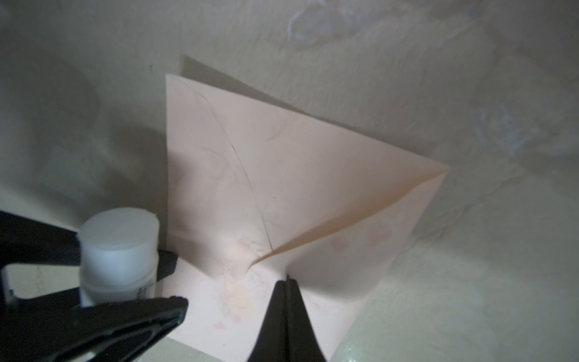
You're looking through the wrist camera. How would you move to aim straight at the white stick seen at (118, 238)? (in cm) No need to be exact.
left: 6 cm, up: 4 cm
In the wrist image, what vertical offset does the envelope have from the end effector's pointing axis? (in cm) No need to be exact.
up: 5 cm
Report the distance the envelope lies ahead of the fingertips along the gripper's heading. (in cm) No need to be exact.
2 cm
